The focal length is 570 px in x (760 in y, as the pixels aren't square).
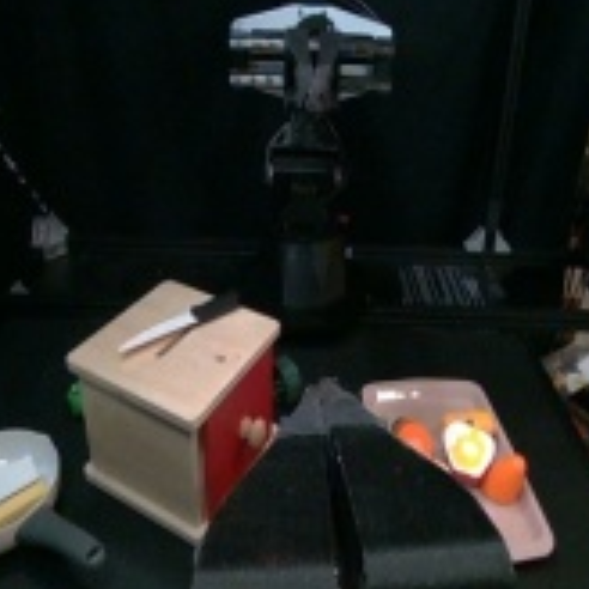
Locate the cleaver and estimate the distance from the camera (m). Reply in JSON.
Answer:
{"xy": [163, 325], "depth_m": 0.592}

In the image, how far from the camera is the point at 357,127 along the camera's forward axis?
3.247 feet

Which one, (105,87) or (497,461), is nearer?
(497,461)

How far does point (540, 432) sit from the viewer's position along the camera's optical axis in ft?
2.131

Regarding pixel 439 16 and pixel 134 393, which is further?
pixel 439 16

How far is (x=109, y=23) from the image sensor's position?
0.955 meters

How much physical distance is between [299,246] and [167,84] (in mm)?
355

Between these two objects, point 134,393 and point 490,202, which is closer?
point 134,393

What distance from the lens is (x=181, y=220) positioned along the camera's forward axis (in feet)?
3.461

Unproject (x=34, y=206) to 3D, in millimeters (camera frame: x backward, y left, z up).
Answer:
(-1014, 466, 118)

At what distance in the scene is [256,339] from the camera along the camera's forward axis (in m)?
0.578

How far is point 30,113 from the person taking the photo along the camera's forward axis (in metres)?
0.999

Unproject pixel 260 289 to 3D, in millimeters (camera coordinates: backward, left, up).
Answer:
(-876, 53, 6)

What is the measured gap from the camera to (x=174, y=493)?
533 millimetres

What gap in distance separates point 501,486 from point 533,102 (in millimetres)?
607

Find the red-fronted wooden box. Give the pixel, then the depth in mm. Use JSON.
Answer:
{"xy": [181, 432], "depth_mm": 503}

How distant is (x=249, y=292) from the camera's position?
2.838ft

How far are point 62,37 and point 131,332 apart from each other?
22.15 inches

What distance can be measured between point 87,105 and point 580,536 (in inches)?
35.40
